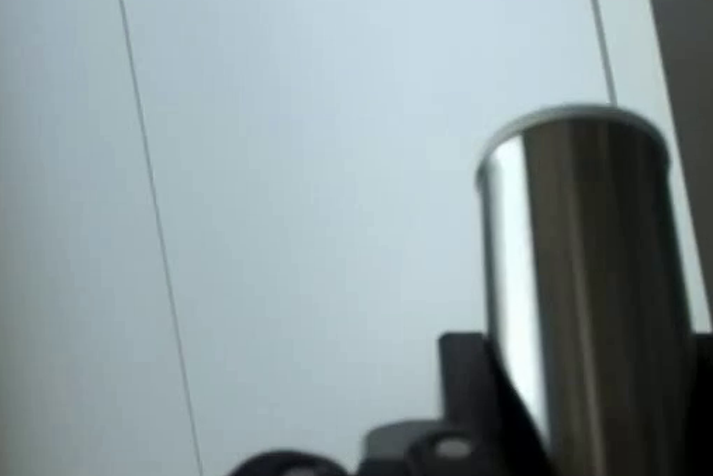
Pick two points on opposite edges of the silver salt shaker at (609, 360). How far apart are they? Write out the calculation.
True size ≈ 2.8 cm
Edges: (504, 376), (693, 348)
Size in the image = √((693 - 504)² + (376 - 348)²) = 191 px
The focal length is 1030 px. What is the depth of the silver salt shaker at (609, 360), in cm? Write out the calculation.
Depth = focal length · true size / size in the image = 1030 · 2.8 / 191 = 15.1 cm
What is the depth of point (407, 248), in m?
0.42
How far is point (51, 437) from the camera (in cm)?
70.0
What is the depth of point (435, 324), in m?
0.41
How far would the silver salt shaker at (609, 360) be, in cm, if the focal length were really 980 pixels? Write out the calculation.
Depth = focal length · true size / size in the image = 980 · 2.8 / 191 = 14.4 cm
